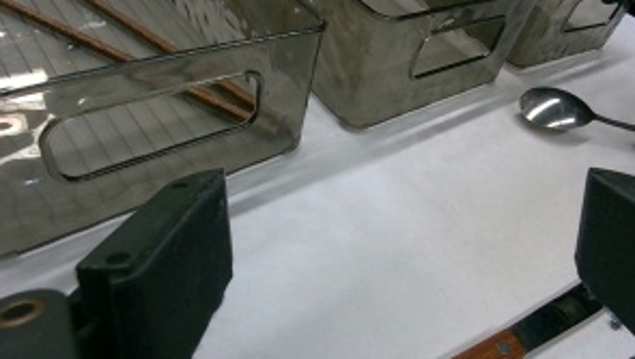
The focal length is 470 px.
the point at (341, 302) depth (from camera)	7.9 in
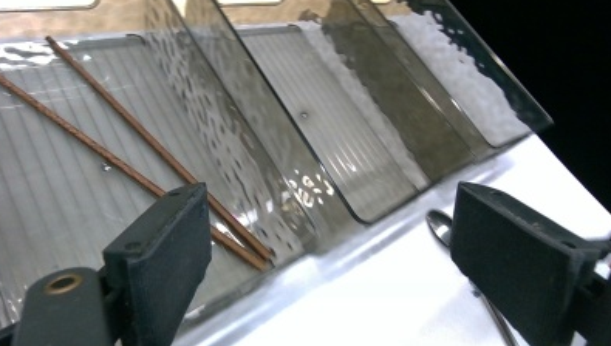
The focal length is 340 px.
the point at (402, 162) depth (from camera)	14.1 in
